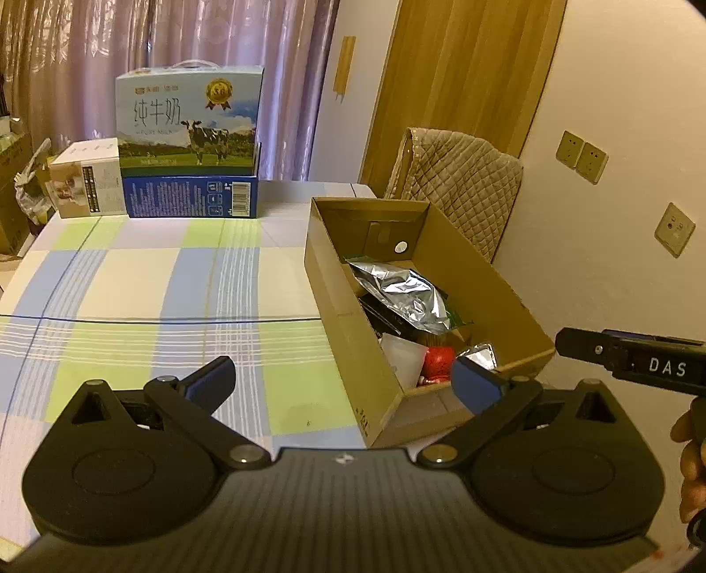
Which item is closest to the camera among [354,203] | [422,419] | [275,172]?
[422,419]

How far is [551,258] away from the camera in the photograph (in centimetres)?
80.2

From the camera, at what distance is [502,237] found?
39.24 inches

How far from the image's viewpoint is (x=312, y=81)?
4.156 ft

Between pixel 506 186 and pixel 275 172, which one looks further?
pixel 275 172

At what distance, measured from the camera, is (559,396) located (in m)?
0.079

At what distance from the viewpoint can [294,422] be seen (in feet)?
1.129

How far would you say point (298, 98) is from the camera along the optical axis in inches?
51.41

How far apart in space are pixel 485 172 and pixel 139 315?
0.884 metres

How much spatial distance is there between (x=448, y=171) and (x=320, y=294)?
0.558 m

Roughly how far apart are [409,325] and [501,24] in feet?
2.682

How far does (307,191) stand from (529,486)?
2.526ft

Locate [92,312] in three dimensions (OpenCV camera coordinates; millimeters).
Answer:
(-376, 44, 381)

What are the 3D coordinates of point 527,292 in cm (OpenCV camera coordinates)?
(54.3, 3.1, 89.4)

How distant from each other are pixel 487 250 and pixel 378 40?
2.324ft

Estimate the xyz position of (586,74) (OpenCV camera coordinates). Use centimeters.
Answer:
(64.1, -56.0, 57.8)

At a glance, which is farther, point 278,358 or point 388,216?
point 388,216

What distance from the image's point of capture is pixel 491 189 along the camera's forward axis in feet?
2.860

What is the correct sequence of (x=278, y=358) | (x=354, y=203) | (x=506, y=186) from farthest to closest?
(x=506, y=186)
(x=354, y=203)
(x=278, y=358)

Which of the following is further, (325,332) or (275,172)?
(275,172)

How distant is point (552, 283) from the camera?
31.60 inches

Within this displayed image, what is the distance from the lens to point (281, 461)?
0.058 m

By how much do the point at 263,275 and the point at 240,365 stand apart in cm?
17.5
